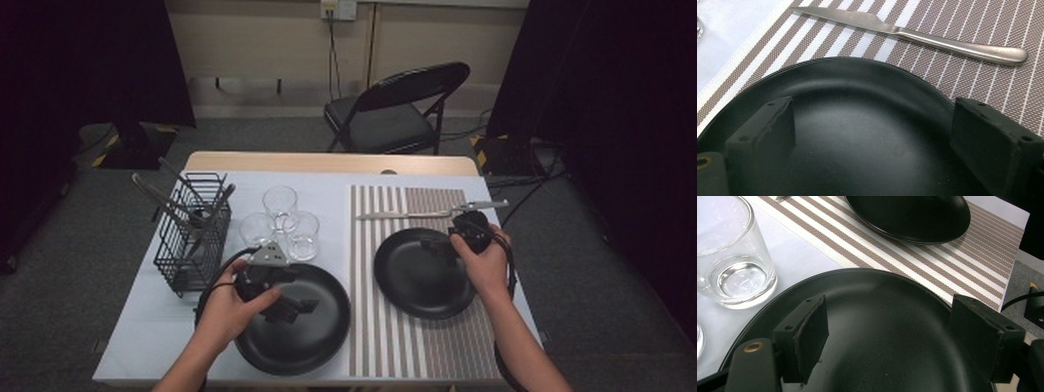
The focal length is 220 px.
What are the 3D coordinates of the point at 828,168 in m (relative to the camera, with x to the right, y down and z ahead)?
(-0.030, 0.051, 0.160)

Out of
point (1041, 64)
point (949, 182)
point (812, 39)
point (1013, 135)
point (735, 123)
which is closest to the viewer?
point (1013, 135)

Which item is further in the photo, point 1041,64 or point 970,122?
point 1041,64

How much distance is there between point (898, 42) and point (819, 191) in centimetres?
14.7

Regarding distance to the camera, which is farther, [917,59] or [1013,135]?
[917,59]

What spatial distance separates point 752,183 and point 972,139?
0.08 meters

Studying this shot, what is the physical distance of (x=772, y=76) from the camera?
0.18m

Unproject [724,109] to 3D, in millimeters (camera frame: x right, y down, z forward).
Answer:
(-114, 9, 165)

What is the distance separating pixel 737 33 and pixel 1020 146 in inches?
10.73

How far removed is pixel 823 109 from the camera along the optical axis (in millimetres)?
179

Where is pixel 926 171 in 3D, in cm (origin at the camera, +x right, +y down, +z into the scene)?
(3.7, 4.9, 15.2)

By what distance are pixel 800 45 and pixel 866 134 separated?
0.12 meters

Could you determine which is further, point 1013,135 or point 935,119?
point 935,119

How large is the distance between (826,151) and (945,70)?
0.394 ft

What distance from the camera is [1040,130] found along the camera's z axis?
0.17 metres

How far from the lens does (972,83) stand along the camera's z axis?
190 mm

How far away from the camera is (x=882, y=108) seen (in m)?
0.17

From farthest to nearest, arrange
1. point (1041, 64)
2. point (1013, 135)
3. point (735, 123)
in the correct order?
point (1041, 64), point (735, 123), point (1013, 135)

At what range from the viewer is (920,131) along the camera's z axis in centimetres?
16.2

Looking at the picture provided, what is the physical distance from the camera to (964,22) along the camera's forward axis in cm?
22.0

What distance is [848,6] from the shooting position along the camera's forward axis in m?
0.24

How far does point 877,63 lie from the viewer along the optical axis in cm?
17.4

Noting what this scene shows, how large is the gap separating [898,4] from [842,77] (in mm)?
113
